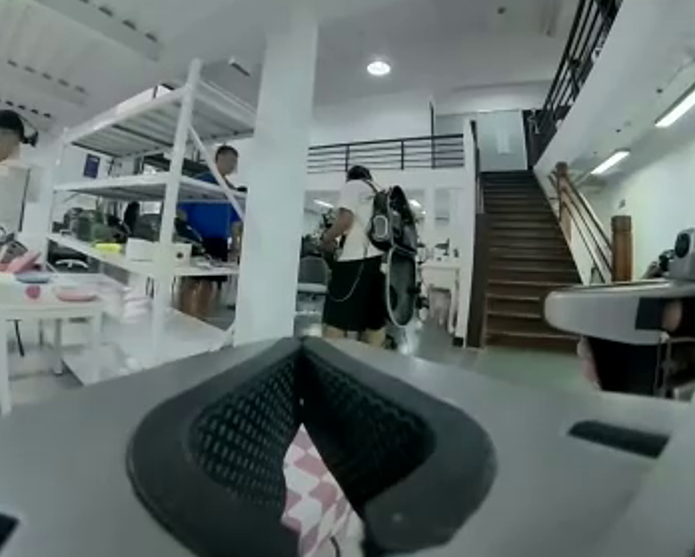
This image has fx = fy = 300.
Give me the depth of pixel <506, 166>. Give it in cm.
About 620.6 centimeters from the camera.
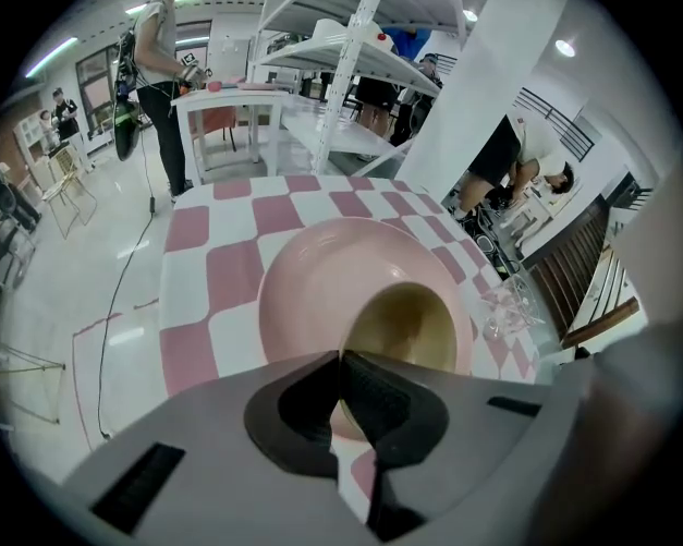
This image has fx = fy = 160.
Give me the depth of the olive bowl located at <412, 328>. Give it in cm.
About 13.1 centimeters from the camera.
